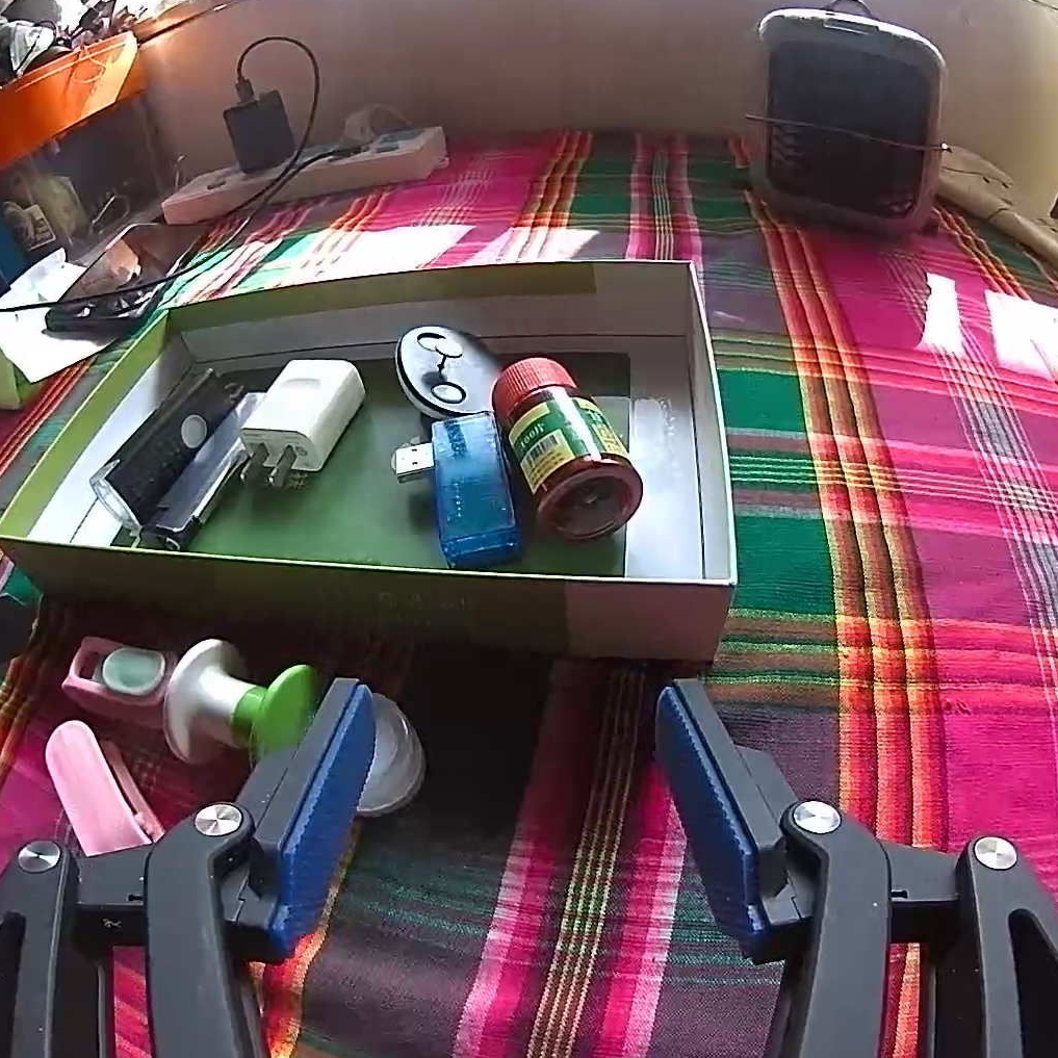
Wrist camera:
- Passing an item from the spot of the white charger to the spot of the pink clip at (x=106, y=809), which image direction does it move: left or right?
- Left
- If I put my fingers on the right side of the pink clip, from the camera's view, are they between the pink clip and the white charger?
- Yes
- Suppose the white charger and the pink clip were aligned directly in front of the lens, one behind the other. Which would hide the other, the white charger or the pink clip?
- The pink clip
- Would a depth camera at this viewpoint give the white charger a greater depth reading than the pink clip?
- Yes
